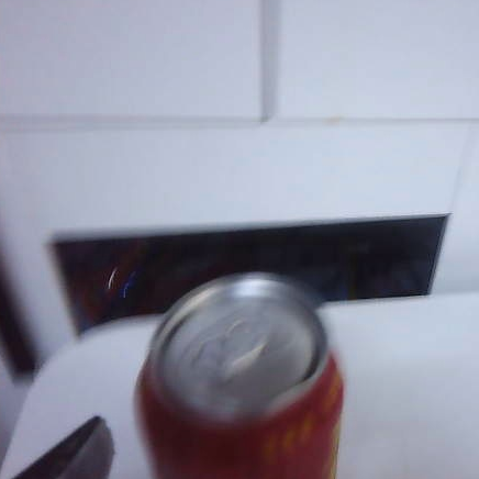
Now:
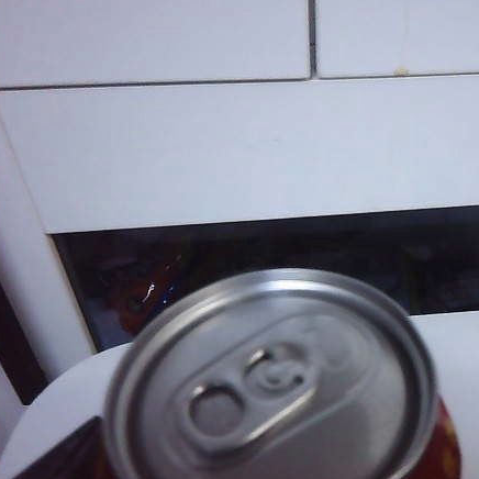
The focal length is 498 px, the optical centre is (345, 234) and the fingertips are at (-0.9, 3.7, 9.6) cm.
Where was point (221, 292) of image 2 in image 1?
[207, 291]
